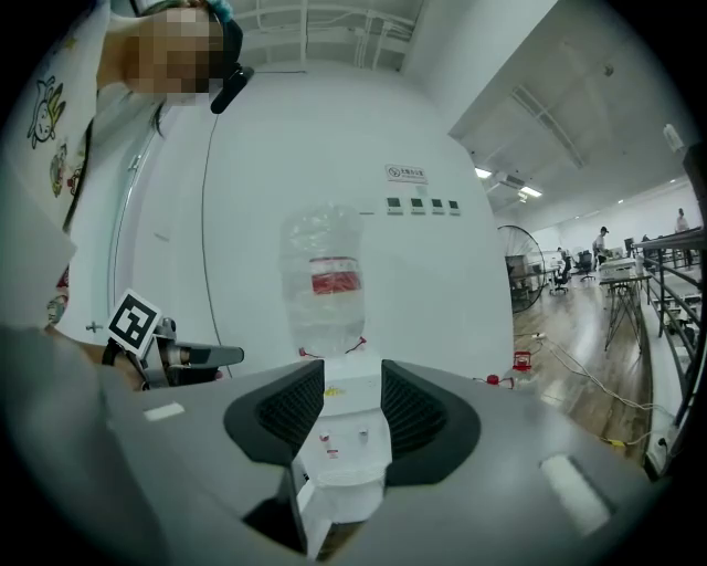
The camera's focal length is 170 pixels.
Distance from the surface at (368,201) to the surface at (471,418)?
Answer:
I get 84.8 cm.
Estimate the distance from the camera to the surface at (482,230).
Answer:
88.7 cm, roughly.
Can you tell me whether the surface at (471,418) or the surface at (368,201) is closer to the camera?
Answer:
Looks like the surface at (471,418).
